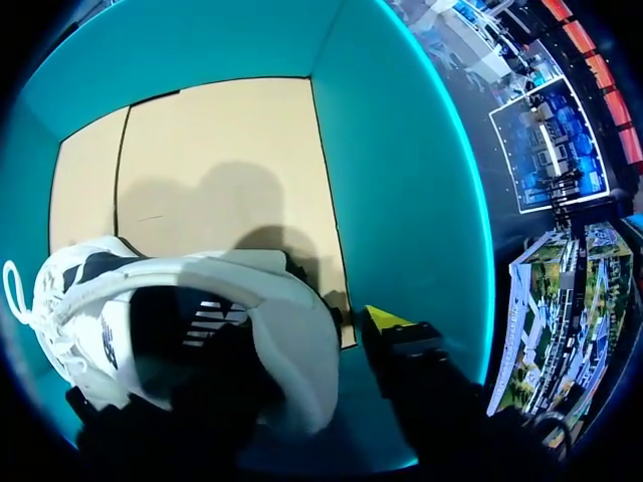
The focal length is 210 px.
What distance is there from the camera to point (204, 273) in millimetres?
74

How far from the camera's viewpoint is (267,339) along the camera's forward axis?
61 millimetres

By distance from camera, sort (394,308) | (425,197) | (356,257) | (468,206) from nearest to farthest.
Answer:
1. (468,206)
2. (425,197)
3. (394,308)
4. (356,257)

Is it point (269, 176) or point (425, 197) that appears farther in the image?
point (269, 176)

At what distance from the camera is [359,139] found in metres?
0.129

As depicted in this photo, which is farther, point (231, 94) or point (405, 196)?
point (231, 94)

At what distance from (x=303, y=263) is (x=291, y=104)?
0.511 feet

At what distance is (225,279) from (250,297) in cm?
1.3

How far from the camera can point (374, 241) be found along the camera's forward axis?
5.25 inches

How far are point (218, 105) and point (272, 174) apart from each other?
95 millimetres

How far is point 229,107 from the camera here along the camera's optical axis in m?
0.166

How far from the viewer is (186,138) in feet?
0.496

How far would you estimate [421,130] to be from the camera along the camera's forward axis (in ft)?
0.260

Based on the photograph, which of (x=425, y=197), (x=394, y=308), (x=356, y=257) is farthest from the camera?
(x=356, y=257)

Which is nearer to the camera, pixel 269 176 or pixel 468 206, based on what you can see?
pixel 468 206

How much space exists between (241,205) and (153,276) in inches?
4.15

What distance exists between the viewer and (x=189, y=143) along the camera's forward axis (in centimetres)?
15.2

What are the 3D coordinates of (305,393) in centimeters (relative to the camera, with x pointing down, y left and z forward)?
(5.2, 0.7, 5.4)

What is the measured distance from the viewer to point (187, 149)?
15.1cm

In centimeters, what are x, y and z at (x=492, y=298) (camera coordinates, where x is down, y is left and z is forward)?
(2.6, -6.4, 6.0)

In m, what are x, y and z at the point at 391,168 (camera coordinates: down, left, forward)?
(-0.033, -0.034, 0.105)

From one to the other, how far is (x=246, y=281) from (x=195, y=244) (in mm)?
106

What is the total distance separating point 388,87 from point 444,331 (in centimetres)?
12.5
